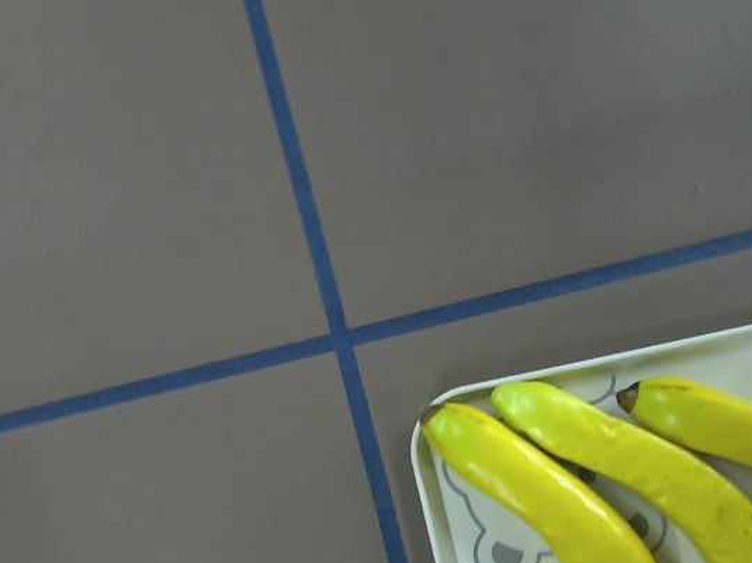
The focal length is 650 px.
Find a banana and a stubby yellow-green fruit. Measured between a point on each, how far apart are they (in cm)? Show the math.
Banana: pixel (718, 518), depth ≈ 31.5 cm
Stubby yellow-green fruit: pixel (703, 417), depth ≈ 31.7 cm
Difference in the image plane ≈ 4.9 cm
Depth difference = 31.7 − 31.5 = 0.2 cm
Total distance = √(difference in the image plane² + depth difference²) = √(4.9² + 0.2²) = 4.9 cm
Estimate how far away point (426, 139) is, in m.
0.36
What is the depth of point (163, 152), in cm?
36.2
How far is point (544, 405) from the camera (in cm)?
32.3
